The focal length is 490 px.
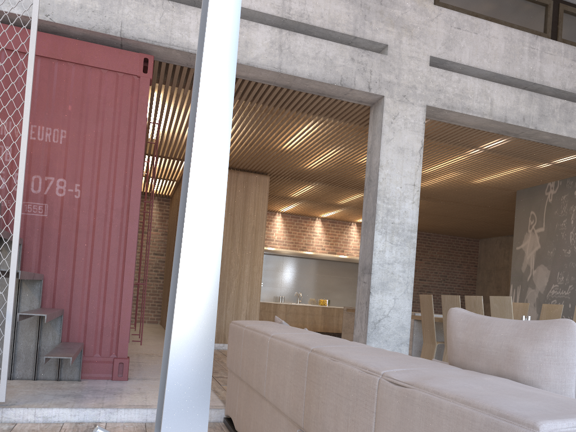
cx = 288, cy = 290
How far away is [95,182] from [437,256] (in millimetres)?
11935

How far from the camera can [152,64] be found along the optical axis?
469 cm

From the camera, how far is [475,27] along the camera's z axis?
18.7ft

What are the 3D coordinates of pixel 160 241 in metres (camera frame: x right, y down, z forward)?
(-3.18, -1.21, 12.27)

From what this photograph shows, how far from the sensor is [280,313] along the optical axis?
12.1 metres

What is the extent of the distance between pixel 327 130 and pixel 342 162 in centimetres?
146

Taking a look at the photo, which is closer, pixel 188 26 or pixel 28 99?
pixel 28 99

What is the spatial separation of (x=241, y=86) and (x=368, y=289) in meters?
2.63

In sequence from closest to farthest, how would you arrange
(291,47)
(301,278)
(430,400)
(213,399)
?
(430,400) → (213,399) → (291,47) → (301,278)

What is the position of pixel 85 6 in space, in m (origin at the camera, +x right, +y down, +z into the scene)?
(-1.82, -2.54, 4.42)

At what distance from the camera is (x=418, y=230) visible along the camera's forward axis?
14.5m

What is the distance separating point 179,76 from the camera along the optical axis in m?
5.53

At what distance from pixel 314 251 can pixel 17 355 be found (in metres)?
9.90

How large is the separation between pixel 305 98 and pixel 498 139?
2700 millimetres

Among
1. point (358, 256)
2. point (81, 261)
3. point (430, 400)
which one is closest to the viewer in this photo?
point (430, 400)

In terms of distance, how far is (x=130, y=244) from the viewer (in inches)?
183

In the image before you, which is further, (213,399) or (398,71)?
(398,71)

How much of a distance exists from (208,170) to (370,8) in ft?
17.2

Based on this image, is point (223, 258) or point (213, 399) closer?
point (213, 399)

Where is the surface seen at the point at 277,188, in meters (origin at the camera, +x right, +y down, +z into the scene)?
(-0.23, -2.14, 10.33)

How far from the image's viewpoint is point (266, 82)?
523cm

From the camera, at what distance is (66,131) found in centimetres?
449

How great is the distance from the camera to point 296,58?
198 inches
